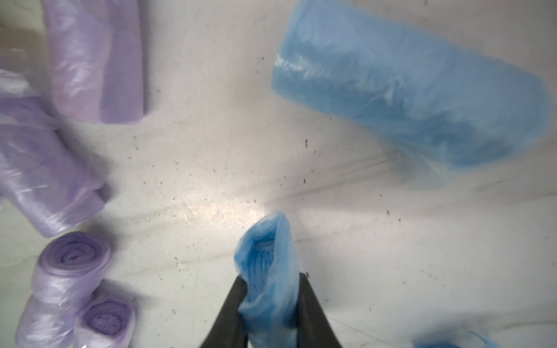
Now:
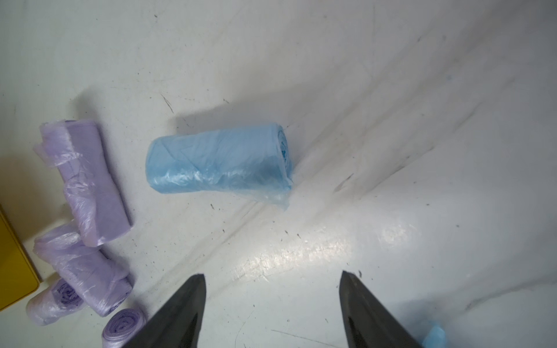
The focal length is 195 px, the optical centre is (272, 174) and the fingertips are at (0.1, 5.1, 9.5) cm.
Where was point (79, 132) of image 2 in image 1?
out of view
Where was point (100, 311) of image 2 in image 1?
[48, 229]
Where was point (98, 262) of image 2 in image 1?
[54, 148]
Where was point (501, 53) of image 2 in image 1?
out of view
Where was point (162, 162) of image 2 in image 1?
[326, 39]
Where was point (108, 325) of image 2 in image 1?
[51, 249]
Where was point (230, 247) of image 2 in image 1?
[301, 204]
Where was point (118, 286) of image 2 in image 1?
[89, 199]
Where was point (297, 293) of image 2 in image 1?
[356, 278]
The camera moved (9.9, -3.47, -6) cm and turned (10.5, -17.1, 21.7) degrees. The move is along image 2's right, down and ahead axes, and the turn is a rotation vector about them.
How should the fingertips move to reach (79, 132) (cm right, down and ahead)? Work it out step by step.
Same point in image 1: out of view, so can't triangulate
Depth ~ 16.3 cm
Right of the camera ~ -16.2 cm
Down from the camera ~ -3.3 cm
From the fingertips = (right, down, depth) - fingertips = (-16.2, -3.3, 16.3) - (0.1, 5.1, 9.5) = (-16.3, -8.4, 6.8) cm
Would the fingertips close on that exact spot? no
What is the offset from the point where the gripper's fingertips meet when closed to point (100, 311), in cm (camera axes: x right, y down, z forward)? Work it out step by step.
Same point in image 1: (48, 229)
Lens distortion: small
Corrected for the turn = (48, 229) rotated by (-10.5, 17.1, -21.7) degrees = (171, 312)
Parallax in x = 171 - 100 = 71 px
Pixels from centre = 171 - 272 = -101 px
Depth = (focal length * move right - pixels from centre * move ahead) / parallax = (195 * 9.9 - (-101) * (-6)) / 71 = (1930.5 - 606) / 71 = 1324.5 / 71 = 18.7 cm
Right of the camera ~ -16.6 cm
Down from the camera ~ 12.3 cm
From the fingertips = (right, down, depth) - fingertips = (-16.6, 12.3, 18.7) - (0.1, 5.1, 9.5) = (-16.7, 7.2, 9.2) cm
Would the fingertips close on that exact spot? no
